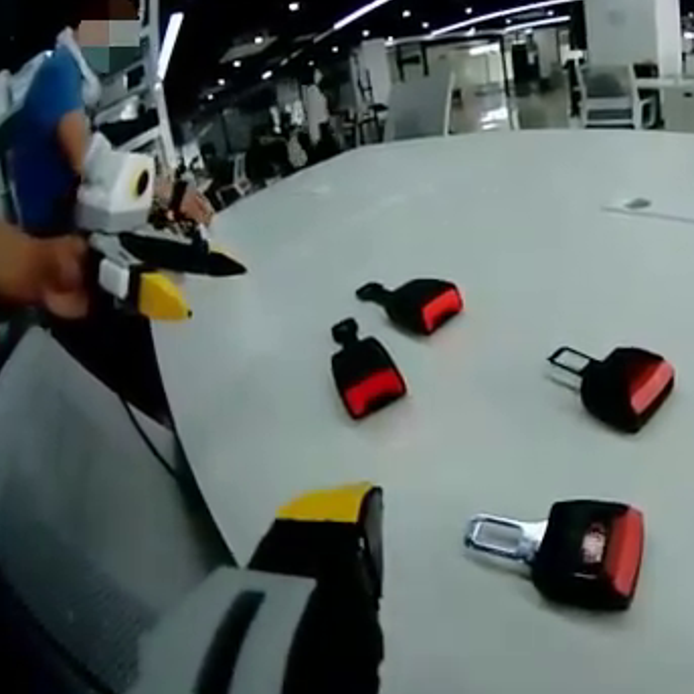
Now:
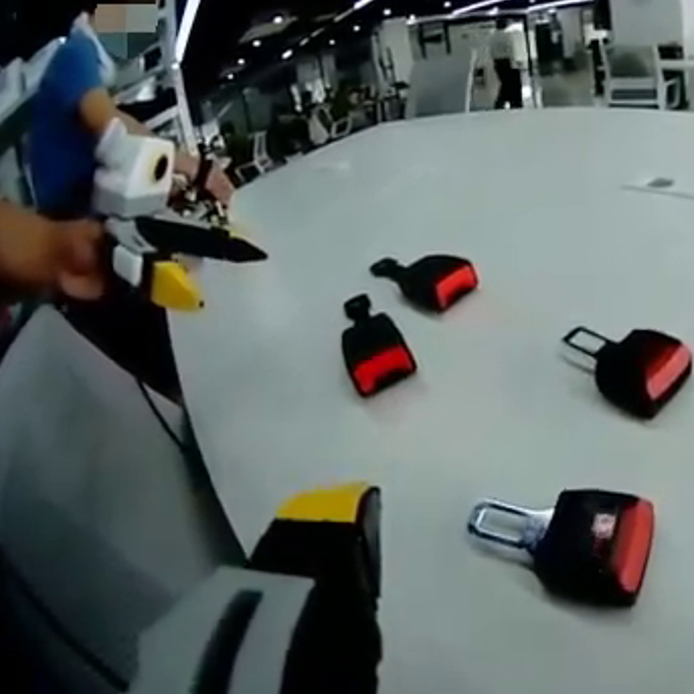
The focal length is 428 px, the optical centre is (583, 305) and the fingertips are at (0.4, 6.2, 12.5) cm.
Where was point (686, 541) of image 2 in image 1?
[678, 549]
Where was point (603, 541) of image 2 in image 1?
[596, 548]
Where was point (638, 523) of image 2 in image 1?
[628, 531]
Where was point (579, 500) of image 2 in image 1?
[571, 511]
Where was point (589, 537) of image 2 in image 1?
[582, 545]
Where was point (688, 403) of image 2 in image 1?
[672, 417]
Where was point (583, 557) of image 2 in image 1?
[576, 564]
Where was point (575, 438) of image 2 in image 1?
[563, 452]
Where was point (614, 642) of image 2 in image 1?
[609, 647]
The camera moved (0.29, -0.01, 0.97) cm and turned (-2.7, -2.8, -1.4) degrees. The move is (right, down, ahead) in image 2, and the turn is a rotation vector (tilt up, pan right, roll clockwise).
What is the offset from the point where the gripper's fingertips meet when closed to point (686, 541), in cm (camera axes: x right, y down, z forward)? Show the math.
Match in image 1: (678, 549)
Lens distortion: too large to triangulate
Depth ≈ 18.2 cm
Right of the camera ≈ 5.1 cm
Down from the camera ≈ 11.6 cm
From the fingertips = (right, down, depth) − fingertips = (5.1, 11.6, 18.2) − (0.4, 6.2, 12.5) = (4.7, 5.4, 5.7) cm
Between the fingers? no
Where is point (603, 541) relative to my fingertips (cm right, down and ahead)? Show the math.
Match in image 1: (596, 548)
Lens distortion: too large to triangulate
Depth ≈ 16.3 cm
Right of the camera ≈ 0.9 cm
Down from the camera ≈ 10.1 cm
From the fingertips = (right, down, depth) − fingertips = (0.9, 10.1, 16.3) − (0.4, 6.2, 12.5) = (0.5, 3.9, 3.8) cm
Between the fingers? no
